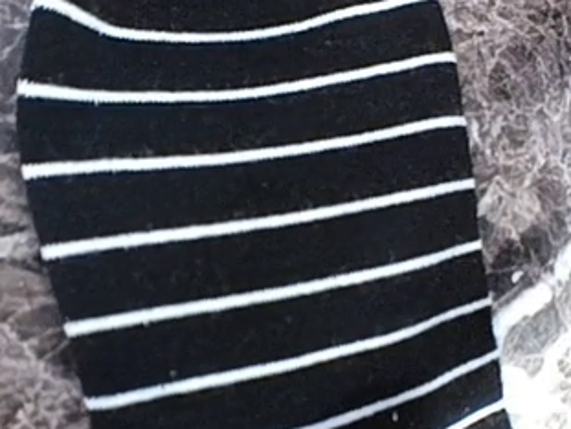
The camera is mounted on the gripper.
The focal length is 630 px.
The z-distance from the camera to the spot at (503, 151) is 4.8 inches.
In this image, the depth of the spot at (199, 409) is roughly 3.6 inches.
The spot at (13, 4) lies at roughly 3.6 inches from the camera.
